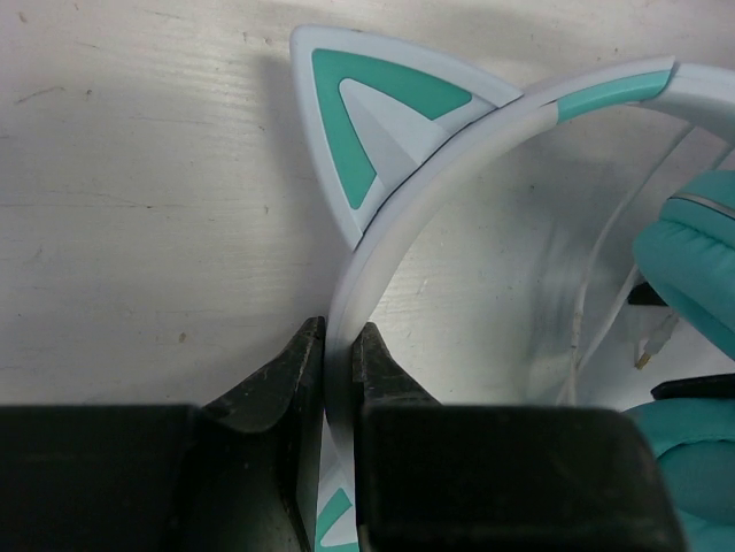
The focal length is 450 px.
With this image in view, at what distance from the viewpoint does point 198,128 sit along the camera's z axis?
0.12 m

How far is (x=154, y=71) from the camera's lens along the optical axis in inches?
4.50

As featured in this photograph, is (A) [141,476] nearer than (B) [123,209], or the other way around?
(A) [141,476]

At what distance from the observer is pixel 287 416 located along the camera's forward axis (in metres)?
0.07

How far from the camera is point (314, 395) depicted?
0.364 feet

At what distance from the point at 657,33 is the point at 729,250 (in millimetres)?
107

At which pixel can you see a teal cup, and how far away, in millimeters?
(697,270), 118 millimeters

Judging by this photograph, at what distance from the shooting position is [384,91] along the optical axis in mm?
102

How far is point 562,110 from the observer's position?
10.0 cm

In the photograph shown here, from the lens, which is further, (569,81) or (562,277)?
(562,277)

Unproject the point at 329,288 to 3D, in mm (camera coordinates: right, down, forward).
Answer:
(-10, 3, 150)

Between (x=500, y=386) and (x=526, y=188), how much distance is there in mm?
84

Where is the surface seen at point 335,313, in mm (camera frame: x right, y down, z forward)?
(-6, 9, 123)

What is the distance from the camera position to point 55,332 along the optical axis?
4.82 inches

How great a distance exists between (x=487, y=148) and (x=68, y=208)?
0.11 metres

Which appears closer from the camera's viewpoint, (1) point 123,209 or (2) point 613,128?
(1) point 123,209

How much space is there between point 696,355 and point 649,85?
207 millimetres

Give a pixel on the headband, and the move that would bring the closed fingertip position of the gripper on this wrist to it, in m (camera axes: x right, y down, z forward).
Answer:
[341, 346], offset (0.001, 0.002, -0.024)

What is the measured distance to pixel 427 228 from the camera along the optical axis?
0.517 ft
